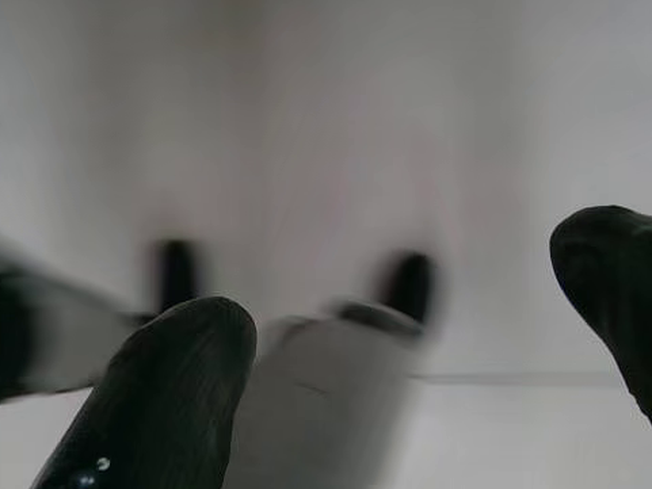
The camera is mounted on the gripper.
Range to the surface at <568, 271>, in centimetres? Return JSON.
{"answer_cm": 9.5}
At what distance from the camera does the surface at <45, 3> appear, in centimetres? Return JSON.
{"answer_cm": 79.7}
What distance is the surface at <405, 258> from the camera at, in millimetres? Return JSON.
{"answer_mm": 609}
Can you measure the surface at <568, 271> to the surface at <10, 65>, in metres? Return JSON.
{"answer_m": 0.887}
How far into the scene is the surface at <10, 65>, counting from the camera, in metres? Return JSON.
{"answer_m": 0.790}
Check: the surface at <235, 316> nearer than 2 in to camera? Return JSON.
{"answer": false}
